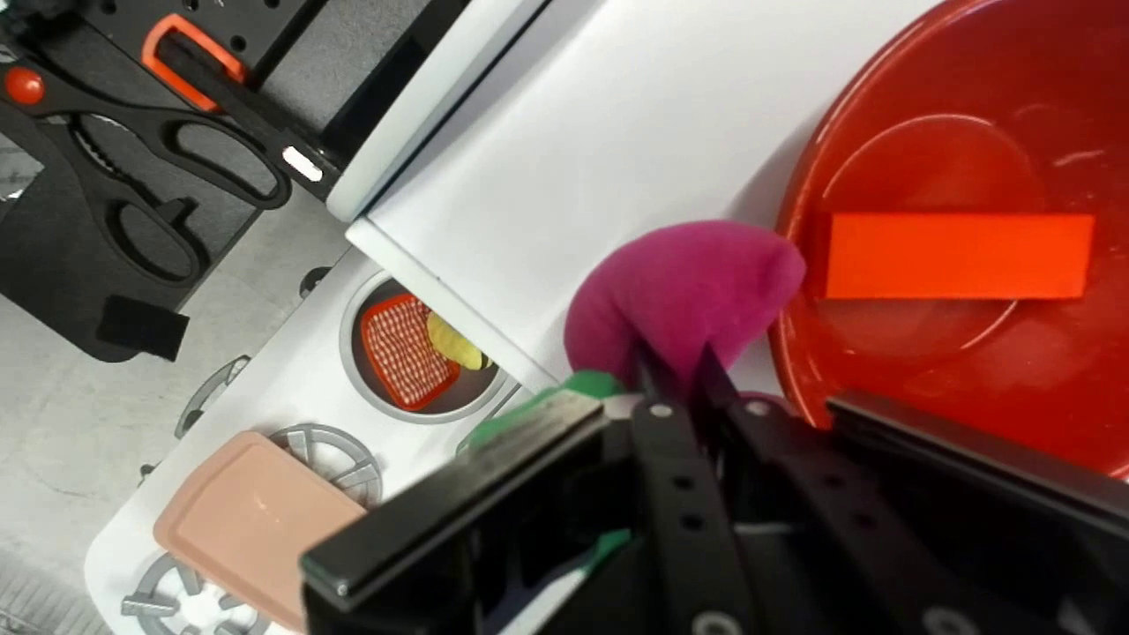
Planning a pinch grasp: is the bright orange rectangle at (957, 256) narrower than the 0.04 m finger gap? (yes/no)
yes
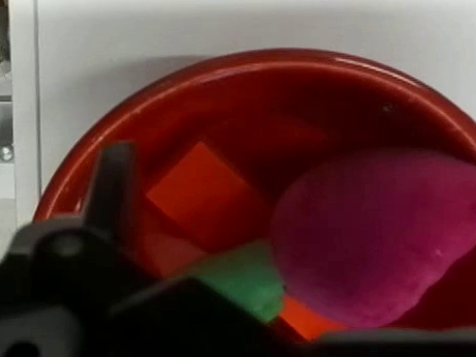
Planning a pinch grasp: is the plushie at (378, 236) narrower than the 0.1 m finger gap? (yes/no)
yes
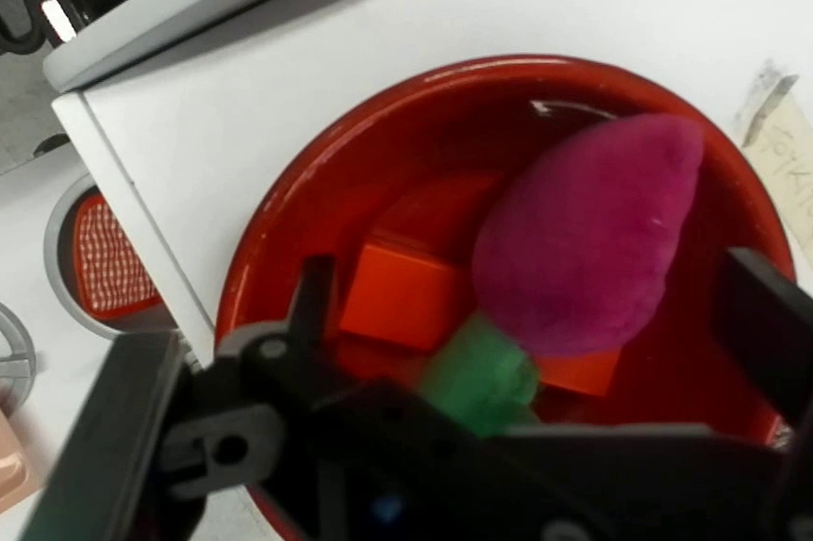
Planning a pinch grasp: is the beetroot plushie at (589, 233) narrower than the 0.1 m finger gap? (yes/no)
yes
